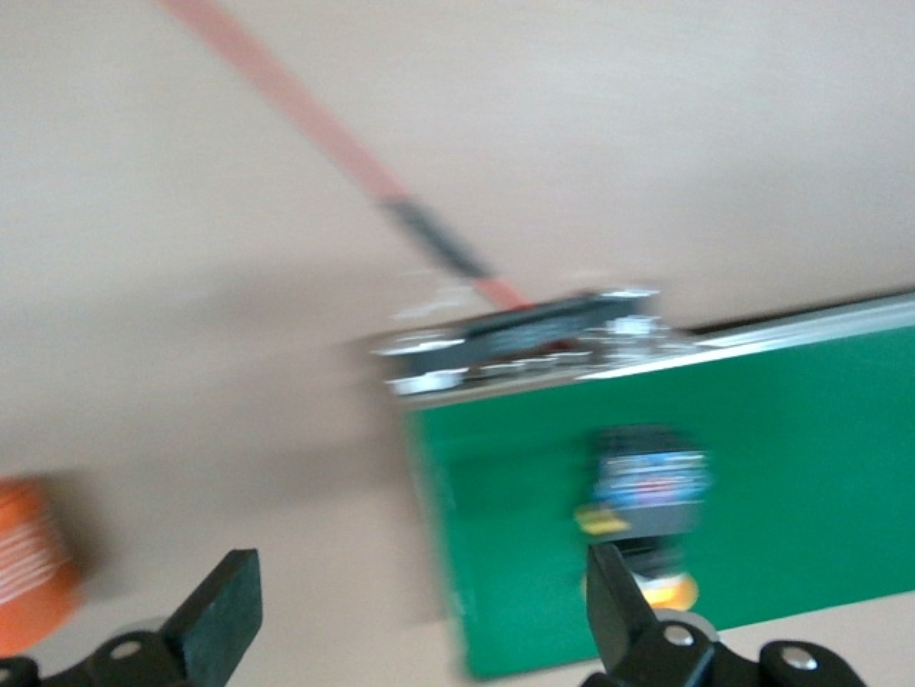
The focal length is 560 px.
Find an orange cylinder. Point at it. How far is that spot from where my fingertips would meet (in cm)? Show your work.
Where the fingertips would meet: pixel (427, 559), depth ≈ 16.4 cm
Orange cylinder: pixel (39, 578), depth ≈ 28.4 cm
Ahead = object depth − fingertip depth = 28.4 − 16.4 = 12.0 cm
Right of the fingertips ≈ -20.8 cm
Down from the fingertips ≈ 5.6 cm
Straight-line distance = √(ahead² + right² + down²) = √(12.0² + (-20.8)² + 5.6²) = 24.7 cm
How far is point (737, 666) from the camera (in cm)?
10.2
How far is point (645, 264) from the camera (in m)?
0.296
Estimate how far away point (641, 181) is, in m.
0.284
